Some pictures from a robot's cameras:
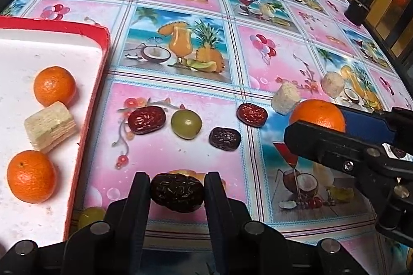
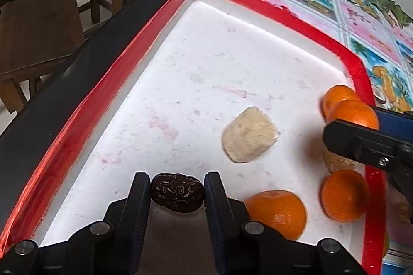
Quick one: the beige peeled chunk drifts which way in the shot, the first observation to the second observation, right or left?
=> right
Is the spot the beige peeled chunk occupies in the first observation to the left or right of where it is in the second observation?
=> left
